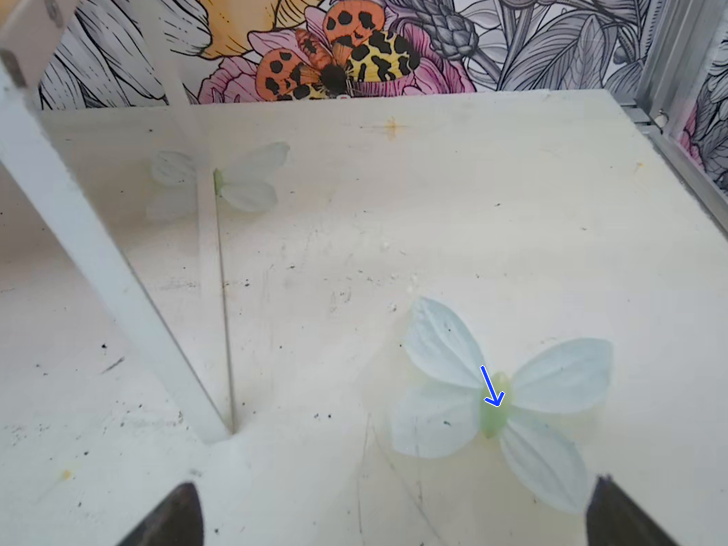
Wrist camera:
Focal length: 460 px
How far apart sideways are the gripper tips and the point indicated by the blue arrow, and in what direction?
0.050 metres to the right

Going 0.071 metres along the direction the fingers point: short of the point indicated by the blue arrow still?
Yes

